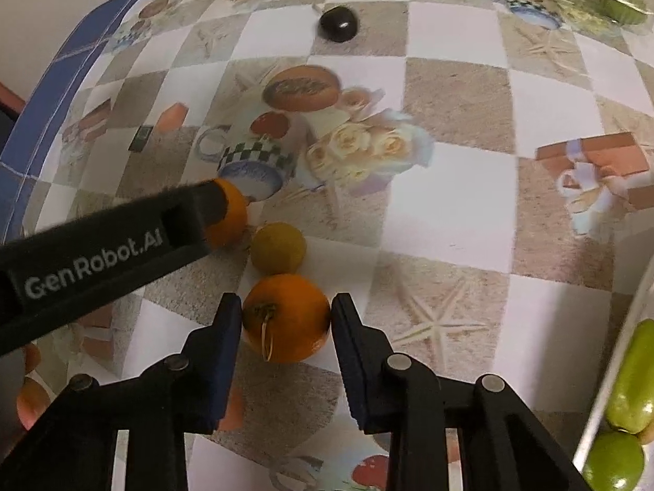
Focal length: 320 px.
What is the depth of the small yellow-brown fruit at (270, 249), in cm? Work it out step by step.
Real span ≈ 2.8 cm
Edges: (249, 252), (306, 245)
Span in the image = √((306 - 249)² + (252 - 245)²) = 57 px
Depth = focal length · real span / span in the image = 320 · 2.8 / 57 = 15.7 cm
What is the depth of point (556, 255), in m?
0.11
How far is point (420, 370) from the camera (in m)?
0.07
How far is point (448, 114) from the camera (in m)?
0.15
